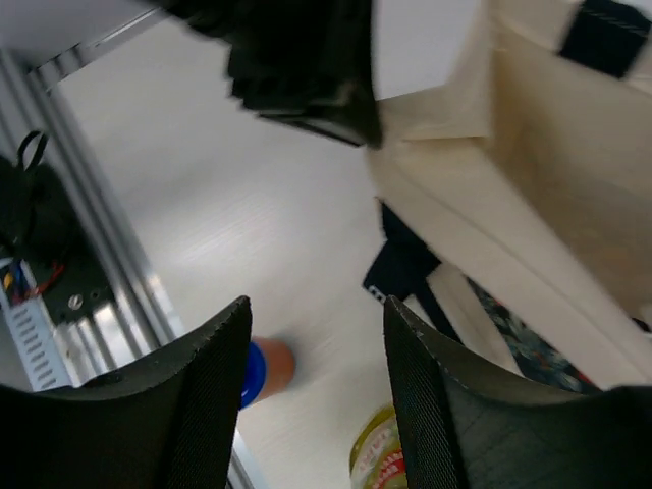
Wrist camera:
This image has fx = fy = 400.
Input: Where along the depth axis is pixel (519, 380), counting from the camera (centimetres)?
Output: About 7.8 centimetres.
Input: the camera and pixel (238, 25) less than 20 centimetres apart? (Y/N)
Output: Y.
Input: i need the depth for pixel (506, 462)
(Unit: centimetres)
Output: About 5.7 centimetres.
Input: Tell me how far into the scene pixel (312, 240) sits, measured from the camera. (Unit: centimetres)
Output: About 43.8 centimetres.
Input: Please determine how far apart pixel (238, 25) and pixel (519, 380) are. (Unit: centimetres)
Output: About 16.7 centimetres.
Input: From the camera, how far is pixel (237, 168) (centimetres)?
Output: About 46.9 centimetres.
